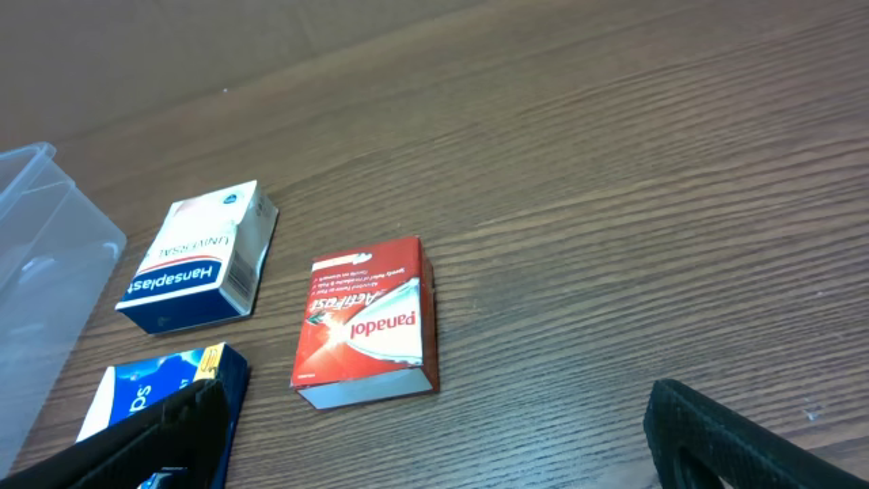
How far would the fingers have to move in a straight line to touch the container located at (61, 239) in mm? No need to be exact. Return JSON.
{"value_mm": 364}
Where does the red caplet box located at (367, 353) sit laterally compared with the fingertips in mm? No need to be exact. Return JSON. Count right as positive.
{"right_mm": -32}
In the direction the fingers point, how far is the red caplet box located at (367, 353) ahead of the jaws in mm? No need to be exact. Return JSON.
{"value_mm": 104}
